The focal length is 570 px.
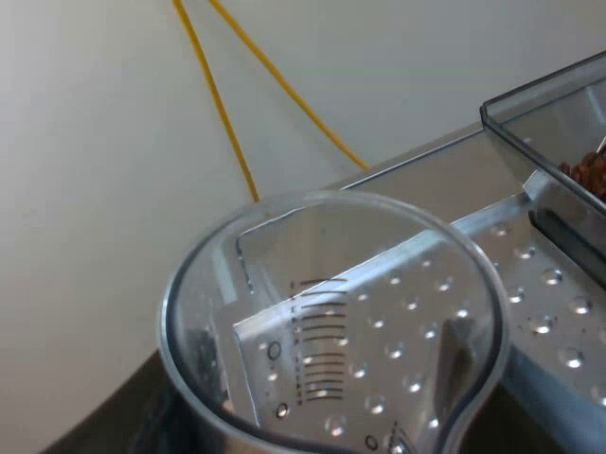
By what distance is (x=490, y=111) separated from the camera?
240 millimetres

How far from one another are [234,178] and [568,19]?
2.178 ft

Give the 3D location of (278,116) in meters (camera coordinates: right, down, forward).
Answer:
(-0.054, -0.210, 0.966)

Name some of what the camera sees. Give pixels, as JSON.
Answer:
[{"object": "clear measuring glass", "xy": [331, 331]}]

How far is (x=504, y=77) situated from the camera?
1.066m

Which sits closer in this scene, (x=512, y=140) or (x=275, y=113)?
(x=512, y=140)

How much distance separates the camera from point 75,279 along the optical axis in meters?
1.005

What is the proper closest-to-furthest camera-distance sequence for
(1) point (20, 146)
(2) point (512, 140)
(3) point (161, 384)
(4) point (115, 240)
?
1. (3) point (161, 384)
2. (2) point (512, 140)
3. (1) point (20, 146)
4. (4) point (115, 240)

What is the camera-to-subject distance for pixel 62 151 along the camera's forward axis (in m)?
0.884

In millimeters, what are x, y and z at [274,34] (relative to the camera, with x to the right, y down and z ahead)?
(-56, -321, 891)

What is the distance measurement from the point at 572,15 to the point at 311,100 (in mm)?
501

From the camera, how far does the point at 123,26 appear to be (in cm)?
81.2

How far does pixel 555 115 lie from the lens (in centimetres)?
24.8

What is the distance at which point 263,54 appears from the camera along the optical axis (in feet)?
2.964

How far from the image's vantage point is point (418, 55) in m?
0.994

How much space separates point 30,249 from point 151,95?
0.329 meters

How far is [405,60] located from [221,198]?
400mm
